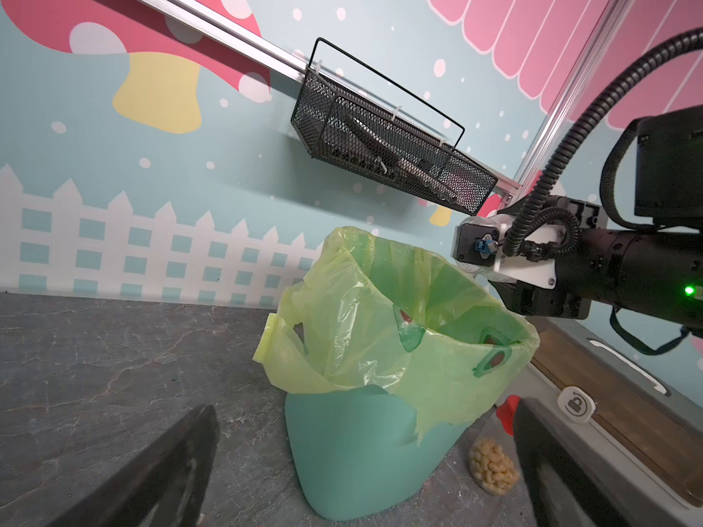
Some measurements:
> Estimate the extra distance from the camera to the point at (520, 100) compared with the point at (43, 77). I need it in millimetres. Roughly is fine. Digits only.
344
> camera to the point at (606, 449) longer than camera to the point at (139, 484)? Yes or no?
yes
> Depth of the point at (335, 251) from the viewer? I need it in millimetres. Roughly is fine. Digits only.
310
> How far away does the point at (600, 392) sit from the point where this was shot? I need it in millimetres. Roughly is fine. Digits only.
496
